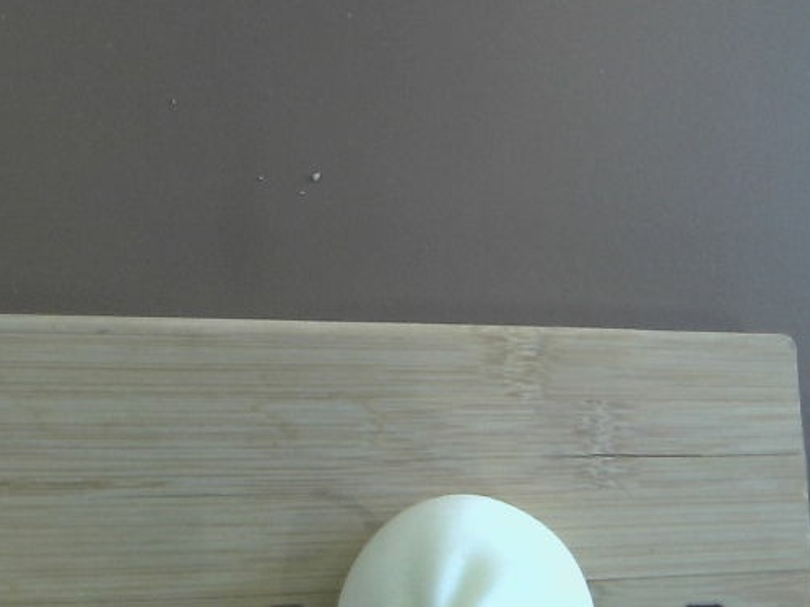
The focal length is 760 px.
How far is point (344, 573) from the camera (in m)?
0.185
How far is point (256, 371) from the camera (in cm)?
19.0
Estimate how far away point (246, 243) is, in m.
0.213
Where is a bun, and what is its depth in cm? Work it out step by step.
Location: (464, 563)
Edges: (361, 550), (570, 550)
Size in pixels = 570 - 361 = 209 px
Physical size ≈ 4.9 cm
Distance = focal length × physical size / size in pixels = 760 × 4.9 / 209 = 17.8 cm
